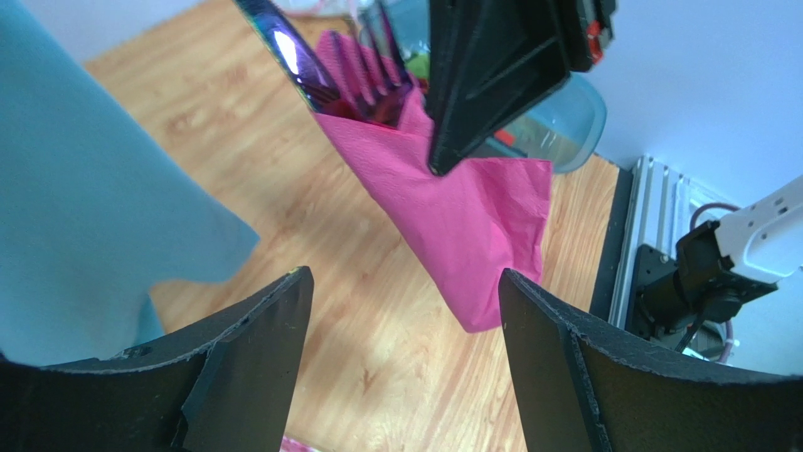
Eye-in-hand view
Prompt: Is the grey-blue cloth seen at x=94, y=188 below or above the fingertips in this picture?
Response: above

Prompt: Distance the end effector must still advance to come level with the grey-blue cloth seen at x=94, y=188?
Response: around 0.044 m

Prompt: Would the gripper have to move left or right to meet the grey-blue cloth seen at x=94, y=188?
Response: left

